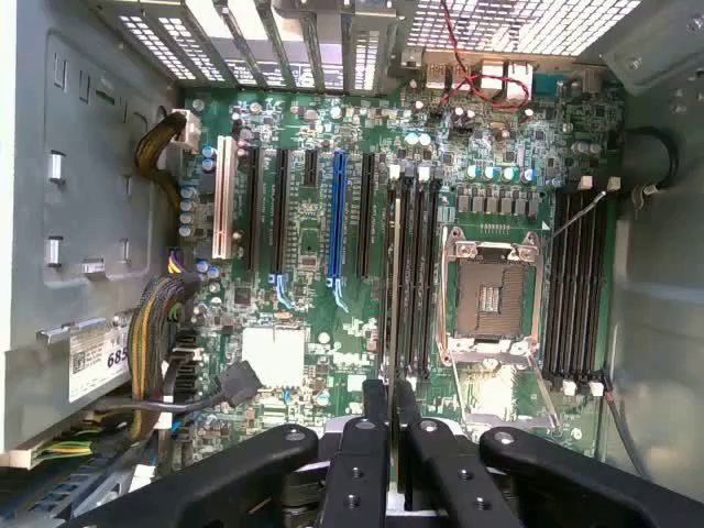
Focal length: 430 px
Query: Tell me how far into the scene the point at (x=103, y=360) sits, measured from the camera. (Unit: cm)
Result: 24.3 cm
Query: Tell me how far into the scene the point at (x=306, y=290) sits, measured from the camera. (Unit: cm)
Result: 31.9 cm
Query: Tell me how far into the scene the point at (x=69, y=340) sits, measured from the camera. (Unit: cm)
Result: 21.1 cm
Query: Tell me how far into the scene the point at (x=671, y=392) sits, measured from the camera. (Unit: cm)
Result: 26.8 cm
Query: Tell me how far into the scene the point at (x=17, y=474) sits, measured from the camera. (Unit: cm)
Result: 24.0 cm
